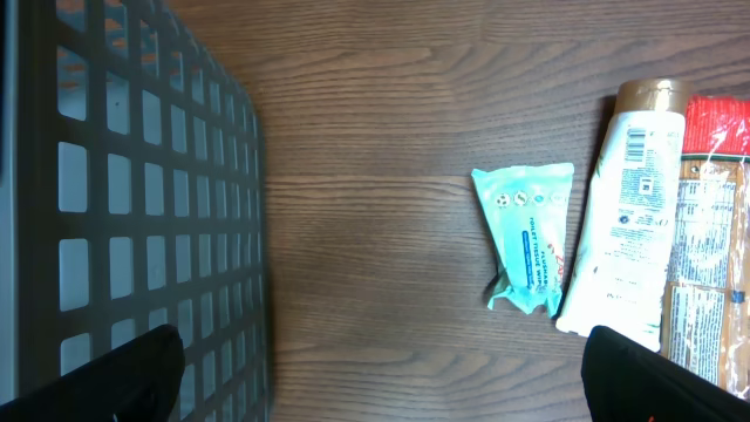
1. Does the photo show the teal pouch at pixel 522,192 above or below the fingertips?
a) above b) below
a
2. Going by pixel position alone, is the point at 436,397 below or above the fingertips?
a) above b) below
b
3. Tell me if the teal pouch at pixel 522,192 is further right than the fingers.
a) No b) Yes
b
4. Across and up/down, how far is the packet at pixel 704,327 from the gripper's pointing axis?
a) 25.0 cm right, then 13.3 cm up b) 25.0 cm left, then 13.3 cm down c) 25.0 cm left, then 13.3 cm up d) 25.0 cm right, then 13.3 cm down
d
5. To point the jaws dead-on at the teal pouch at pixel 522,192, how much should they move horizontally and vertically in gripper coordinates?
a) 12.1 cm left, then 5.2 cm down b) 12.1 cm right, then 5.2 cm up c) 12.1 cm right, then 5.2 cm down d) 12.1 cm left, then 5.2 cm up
c
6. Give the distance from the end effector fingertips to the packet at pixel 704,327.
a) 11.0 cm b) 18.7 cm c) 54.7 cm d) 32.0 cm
d
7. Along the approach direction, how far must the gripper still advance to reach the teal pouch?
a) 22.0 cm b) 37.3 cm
a
